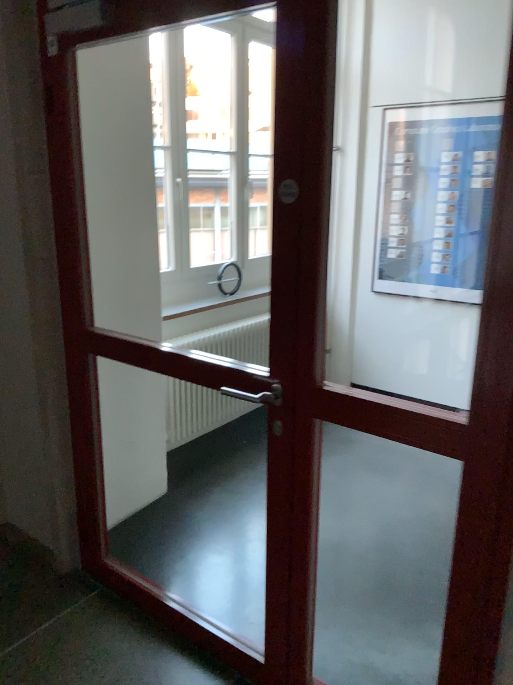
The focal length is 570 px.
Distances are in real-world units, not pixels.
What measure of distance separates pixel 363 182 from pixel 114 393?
252cm

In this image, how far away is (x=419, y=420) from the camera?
1.39 metres

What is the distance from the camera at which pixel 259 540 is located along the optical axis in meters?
2.67

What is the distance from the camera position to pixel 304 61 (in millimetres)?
1374

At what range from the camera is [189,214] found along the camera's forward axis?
368cm

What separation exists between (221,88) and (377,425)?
3017 millimetres

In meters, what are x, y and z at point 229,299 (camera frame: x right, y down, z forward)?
(-0.18, -0.25, 3.99)

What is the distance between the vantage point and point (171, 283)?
354 centimetres

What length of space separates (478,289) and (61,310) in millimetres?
2769

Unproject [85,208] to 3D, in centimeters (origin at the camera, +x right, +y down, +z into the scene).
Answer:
(-69, -51, 231)

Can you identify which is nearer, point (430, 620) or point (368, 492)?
point (430, 620)

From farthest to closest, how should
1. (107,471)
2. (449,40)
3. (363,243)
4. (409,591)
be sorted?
1. (363,243)
2. (449,40)
3. (107,471)
4. (409,591)

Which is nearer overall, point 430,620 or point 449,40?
point 430,620

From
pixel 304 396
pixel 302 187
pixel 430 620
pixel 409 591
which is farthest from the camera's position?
pixel 409 591

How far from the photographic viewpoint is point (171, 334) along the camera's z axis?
3.34 meters

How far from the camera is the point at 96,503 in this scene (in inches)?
90.8

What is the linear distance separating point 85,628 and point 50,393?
2.97 ft

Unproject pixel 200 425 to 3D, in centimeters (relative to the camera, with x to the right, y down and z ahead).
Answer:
(-34, 56, 355)

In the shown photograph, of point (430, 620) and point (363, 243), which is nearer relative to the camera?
point (430, 620)

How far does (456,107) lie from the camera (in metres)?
3.70

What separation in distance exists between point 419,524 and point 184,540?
115 centimetres

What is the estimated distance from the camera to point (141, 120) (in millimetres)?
2539

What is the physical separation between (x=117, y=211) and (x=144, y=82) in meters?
0.57
